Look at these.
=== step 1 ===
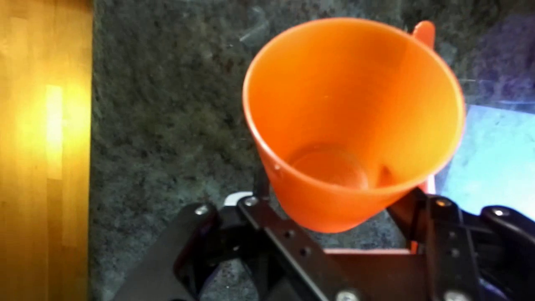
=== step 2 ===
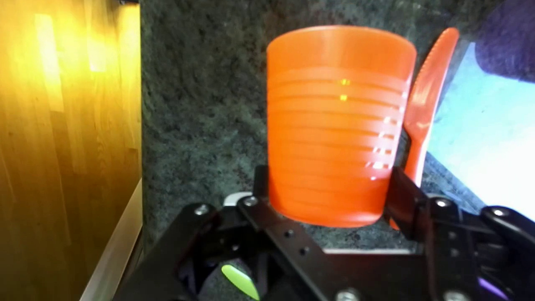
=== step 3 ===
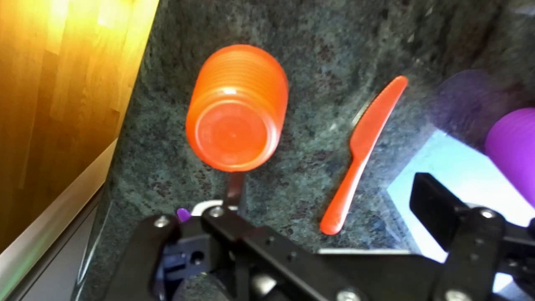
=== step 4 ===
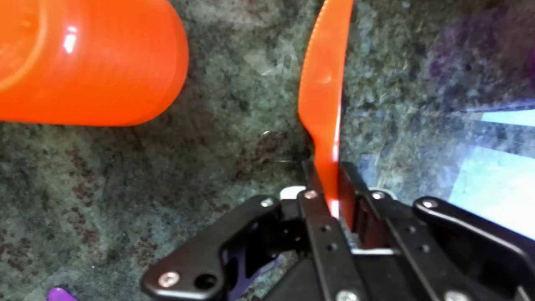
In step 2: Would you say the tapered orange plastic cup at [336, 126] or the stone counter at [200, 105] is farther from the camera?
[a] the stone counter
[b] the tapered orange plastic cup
a
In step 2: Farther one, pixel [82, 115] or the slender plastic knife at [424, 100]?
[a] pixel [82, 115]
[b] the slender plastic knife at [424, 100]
a
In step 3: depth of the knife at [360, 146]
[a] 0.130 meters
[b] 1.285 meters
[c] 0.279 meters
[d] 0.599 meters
c
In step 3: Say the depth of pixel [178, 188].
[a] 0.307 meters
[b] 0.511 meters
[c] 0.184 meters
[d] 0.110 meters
a
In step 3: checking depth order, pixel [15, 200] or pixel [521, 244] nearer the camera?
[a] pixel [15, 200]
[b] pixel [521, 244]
b
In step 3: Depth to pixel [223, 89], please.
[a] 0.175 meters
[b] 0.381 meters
a
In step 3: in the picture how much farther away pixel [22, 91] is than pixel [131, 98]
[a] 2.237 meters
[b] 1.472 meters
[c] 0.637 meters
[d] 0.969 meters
d
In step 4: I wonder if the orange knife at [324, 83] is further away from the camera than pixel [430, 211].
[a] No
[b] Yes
b
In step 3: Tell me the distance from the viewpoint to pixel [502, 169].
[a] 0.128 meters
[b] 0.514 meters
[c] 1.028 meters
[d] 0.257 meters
d
